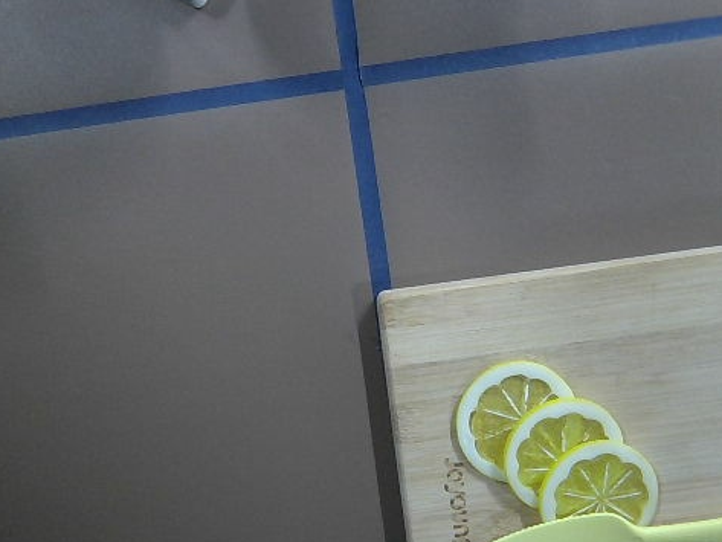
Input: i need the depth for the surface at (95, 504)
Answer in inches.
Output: 14.2 inches
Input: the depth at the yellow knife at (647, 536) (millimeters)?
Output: 344 millimeters
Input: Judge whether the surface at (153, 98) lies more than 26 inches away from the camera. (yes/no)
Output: no
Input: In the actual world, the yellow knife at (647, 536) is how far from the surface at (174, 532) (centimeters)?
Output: 23.7 centimeters
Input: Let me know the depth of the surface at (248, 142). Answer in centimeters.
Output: 35.7 centimeters
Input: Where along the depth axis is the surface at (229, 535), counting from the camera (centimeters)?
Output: 36.3 centimeters
